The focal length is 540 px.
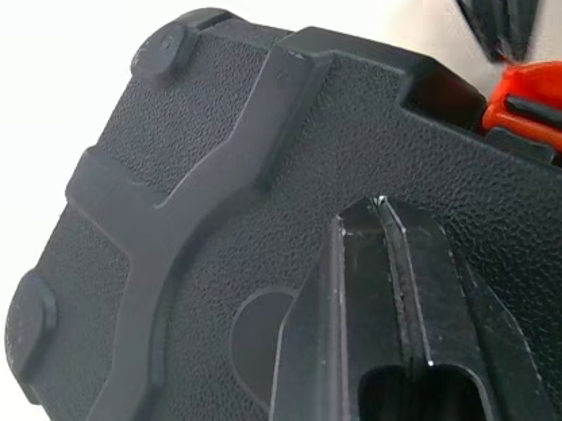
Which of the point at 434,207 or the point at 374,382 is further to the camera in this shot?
the point at 434,207

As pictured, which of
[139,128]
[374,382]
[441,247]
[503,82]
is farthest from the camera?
[139,128]

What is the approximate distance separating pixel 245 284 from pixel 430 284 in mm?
52

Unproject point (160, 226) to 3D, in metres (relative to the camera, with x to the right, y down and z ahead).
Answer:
(-0.027, 0.003, 0.125)

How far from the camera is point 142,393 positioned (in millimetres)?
125

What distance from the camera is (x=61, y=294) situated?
15.3 cm

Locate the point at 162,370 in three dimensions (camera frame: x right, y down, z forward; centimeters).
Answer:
(-2.6, 3.6, 12.5)

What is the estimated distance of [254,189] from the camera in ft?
0.39

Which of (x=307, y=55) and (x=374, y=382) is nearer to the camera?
(x=374, y=382)

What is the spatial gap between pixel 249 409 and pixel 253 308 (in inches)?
0.78

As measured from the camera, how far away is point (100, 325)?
0.456ft

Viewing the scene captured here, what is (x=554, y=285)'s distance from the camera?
0.08m

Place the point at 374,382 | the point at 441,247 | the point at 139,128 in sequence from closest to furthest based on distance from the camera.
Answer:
the point at 374,382 → the point at 441,247 → the point at 139,128

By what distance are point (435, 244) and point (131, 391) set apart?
0.274ft

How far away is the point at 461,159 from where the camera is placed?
9.7 centimetres

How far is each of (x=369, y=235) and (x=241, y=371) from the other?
4.9cm

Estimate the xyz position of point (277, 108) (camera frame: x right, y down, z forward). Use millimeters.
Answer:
(-1, -23, 120)

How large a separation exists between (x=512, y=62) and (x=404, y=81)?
0.094ft

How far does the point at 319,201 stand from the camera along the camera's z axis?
11.0 centimetres

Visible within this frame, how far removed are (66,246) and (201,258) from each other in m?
0.05

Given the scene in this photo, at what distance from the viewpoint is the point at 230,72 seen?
5.21 inches

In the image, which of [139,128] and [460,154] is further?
[139,128]

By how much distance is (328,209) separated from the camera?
10.8 cm
